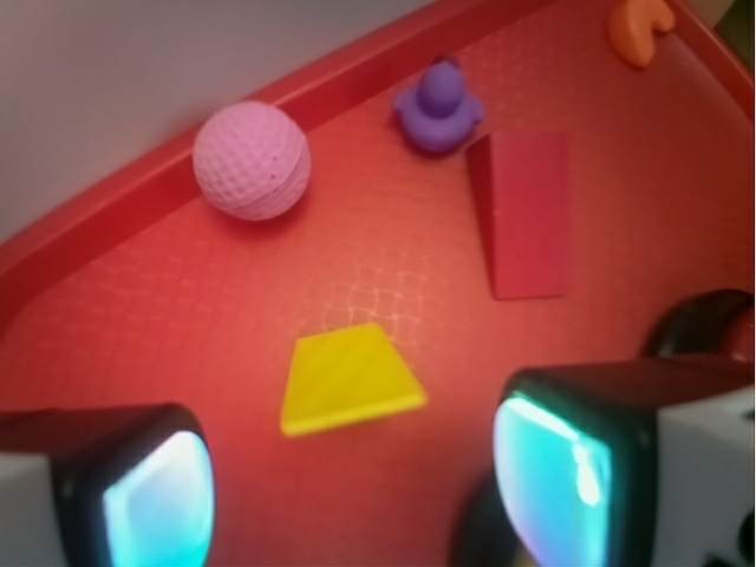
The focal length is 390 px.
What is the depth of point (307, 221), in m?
0.150
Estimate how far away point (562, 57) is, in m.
0.178
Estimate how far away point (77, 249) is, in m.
0.137
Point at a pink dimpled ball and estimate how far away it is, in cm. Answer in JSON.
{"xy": [252, 161], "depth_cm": 11.5}
